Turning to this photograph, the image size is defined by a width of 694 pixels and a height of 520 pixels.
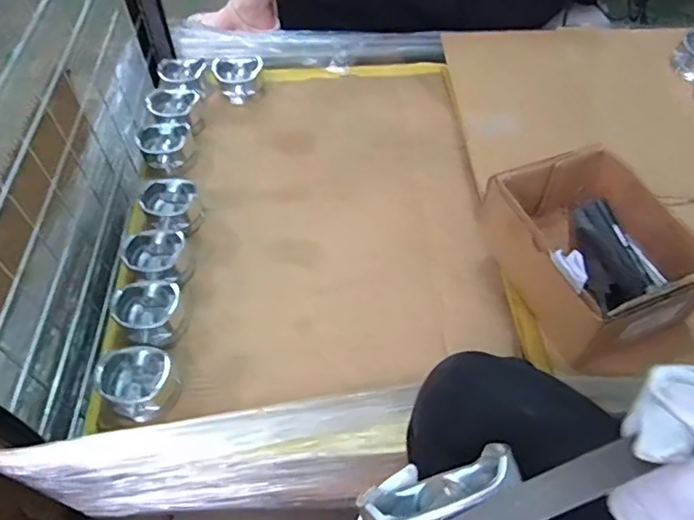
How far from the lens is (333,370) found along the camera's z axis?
2.063 feet

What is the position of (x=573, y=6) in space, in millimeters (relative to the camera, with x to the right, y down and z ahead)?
(431, -482, 1058)

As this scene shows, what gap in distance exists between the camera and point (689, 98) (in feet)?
2.645

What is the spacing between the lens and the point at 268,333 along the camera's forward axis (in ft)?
2.185

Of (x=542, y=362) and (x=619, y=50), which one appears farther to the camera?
(x=619, y=50)

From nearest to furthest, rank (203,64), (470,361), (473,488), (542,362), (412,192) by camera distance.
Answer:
1. (473,488)
2. (470,361)
3. (542,362)
4. (412,192)
5. (203,64)

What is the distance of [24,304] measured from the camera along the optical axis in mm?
519

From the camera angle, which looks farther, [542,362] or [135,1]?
[135,1]

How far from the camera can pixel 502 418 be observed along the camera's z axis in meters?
0.379

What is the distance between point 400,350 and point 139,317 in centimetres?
30.1

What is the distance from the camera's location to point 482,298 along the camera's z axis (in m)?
0.679

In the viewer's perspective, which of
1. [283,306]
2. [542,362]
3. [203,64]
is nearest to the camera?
[542,362]

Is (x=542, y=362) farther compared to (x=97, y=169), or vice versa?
(x=97, y=169)

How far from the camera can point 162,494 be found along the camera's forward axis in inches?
23.05

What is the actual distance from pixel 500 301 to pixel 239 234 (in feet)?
1.139

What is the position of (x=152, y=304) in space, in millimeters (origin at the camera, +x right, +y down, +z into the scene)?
(-227, 52, 649)

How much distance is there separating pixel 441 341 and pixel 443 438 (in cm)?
25.5

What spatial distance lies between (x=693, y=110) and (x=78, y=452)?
2.884ft

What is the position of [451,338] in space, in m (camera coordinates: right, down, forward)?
(0.121, 0.091, 0.645)

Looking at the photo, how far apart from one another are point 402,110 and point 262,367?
472 millimetres

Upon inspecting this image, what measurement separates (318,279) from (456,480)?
0.434 m

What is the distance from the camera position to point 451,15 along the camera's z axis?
966 millimetres

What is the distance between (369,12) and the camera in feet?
3.101
